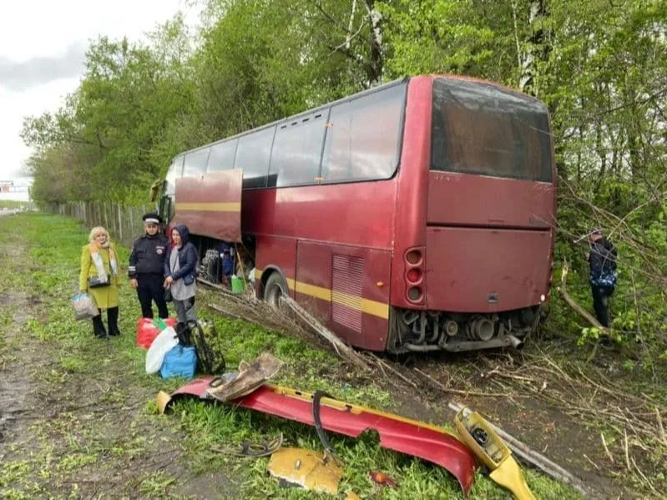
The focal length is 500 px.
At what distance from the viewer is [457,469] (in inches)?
120

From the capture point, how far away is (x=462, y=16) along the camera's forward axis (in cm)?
911

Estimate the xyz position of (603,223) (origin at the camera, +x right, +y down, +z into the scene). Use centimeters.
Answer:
(252, -25, 472)

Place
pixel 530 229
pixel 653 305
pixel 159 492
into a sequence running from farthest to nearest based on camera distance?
pixel 530 229, pixel 653 305, pixel 159 492

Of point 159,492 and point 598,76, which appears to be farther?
point 598,76

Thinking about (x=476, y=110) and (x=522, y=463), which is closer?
(x=522, y=463)

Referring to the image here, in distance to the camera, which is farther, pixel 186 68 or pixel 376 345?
pixel 186 68

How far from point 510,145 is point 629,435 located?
2983mm

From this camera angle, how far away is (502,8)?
373 inches

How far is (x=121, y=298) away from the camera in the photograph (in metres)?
9.67

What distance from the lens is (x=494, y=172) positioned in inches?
209

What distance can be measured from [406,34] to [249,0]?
339 inches

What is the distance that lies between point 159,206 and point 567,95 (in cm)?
1063

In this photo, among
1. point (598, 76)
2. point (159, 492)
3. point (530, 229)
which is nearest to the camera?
point (159, 492)

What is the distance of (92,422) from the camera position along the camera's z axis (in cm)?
419

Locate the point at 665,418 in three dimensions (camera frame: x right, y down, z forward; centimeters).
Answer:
(275, 140, 419)

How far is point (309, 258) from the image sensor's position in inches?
260

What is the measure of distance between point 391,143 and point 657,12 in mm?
4991

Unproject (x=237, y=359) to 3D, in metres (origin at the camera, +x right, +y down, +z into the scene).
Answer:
(-1.12, 1.28, 5.91)

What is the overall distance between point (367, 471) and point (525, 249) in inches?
130

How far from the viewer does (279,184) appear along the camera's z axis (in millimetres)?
7496

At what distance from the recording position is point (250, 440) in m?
3.81

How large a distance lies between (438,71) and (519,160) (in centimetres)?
358
